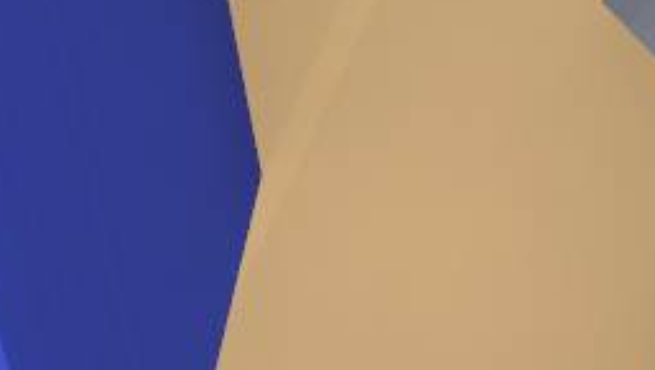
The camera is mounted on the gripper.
**Question:** Depth to the point at (253, 307), please. Tell me briefly.
**Answer:** Estimated at 13.7 centimetres.

**Question:** In this image, is the point at (582, 230) over 9 centimetres away from the camera? (yes/no)
**Answer:** Yes

**Question:** How much distance separates the camera from the point at (327, 315)? Tell me briefly.
**Answer:** Estimated at 13.7 centimetres.

**Question:** how far the point at (539, 207) from the point at (582, 230)
Tell me briefly.
**Answer:** My estimate is 0.6 centimetres.

**Question:** Distance from the point at (327, 315) to the point at (403, 299)? Tell me briefly.
**Answer:** Looks like 0.9 centimetres.

**Question:** Would the point at (544, 62) be more than 27 centimetres from the camera in this shot? (yes/no)
**Answer:** No

**Question:** Estimate the real-world distance between the point at (426, 164) and the point at (253, 307). Tell me briefly.
**Answer:** About 2.8 centimetres.

